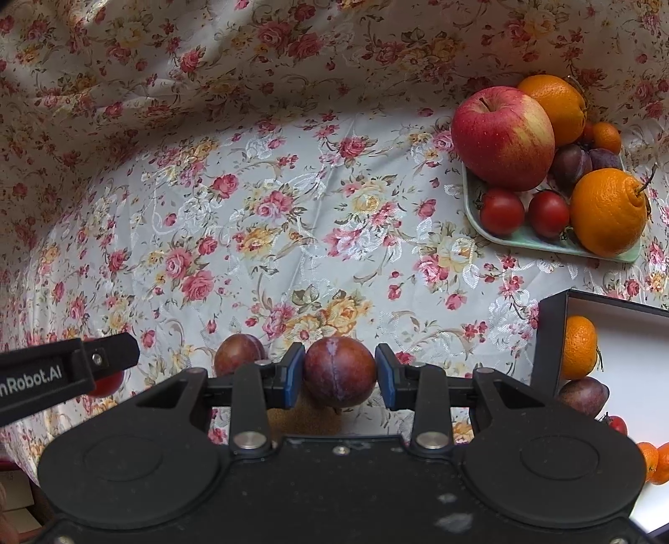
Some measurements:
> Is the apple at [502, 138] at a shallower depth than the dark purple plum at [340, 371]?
nope
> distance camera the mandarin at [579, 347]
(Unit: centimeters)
14.7 cm
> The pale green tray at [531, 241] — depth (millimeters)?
205 mm
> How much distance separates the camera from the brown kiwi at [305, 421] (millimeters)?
157 mm
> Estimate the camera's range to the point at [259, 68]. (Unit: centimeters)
22.9 cm
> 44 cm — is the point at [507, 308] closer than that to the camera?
yep
